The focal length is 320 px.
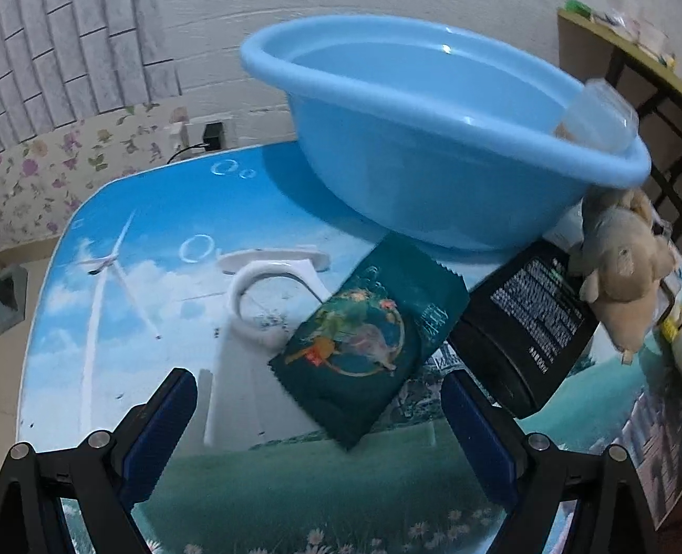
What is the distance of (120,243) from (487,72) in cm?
32.6

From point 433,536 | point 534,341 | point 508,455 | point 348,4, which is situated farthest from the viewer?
point 348,4

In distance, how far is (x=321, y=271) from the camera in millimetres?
165

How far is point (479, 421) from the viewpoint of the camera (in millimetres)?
80

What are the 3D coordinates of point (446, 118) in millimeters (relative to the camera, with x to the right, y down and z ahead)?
(31, -45, 81)

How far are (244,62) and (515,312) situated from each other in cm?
16.2

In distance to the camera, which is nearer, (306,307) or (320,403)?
(320,403)

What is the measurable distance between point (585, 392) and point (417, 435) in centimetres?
9.9

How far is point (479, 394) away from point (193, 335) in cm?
12.4

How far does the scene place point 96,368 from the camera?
0.123m

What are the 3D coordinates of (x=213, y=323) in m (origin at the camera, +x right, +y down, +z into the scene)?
(-0.060, 0.022, 0.144)

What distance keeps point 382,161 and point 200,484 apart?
0.151m

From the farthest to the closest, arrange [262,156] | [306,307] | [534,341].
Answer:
[262,156]
[306,307]
[534,341]

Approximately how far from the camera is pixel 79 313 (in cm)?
14.1

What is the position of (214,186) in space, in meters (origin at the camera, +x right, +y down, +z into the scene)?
(-0.087, -0.063, 0.205)

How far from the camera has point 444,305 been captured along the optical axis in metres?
0.130

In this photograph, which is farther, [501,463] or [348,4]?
[348,4]

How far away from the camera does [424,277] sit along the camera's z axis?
0.449ft

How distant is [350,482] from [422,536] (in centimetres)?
3.8

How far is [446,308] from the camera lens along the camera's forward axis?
0.425ft

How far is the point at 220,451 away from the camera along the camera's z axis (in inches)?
4.28

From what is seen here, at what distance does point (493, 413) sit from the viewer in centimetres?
8.1

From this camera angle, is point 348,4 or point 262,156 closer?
point 262,156
